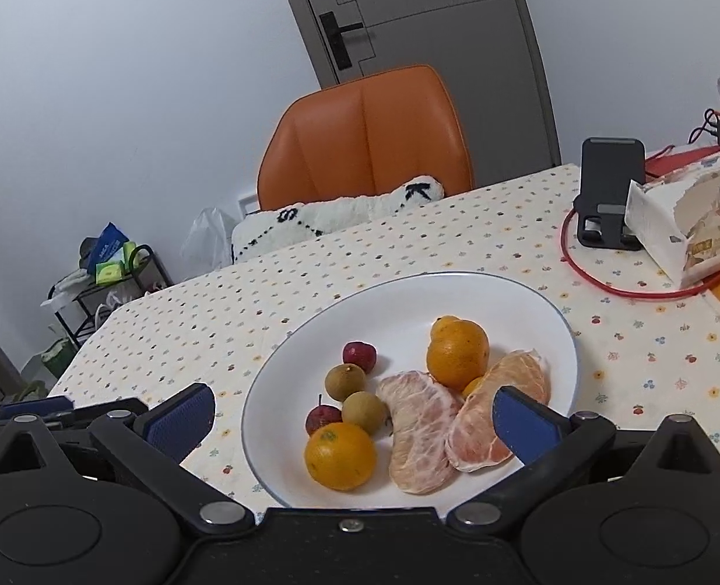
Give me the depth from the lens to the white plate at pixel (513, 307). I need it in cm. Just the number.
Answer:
28.2
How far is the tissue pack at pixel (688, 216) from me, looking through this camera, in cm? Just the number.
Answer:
24.3
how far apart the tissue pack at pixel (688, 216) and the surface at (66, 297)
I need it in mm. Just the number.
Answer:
2266
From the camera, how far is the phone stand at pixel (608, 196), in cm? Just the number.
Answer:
35.4
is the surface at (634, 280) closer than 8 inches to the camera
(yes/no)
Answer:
no
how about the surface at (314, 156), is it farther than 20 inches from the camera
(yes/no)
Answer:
yes
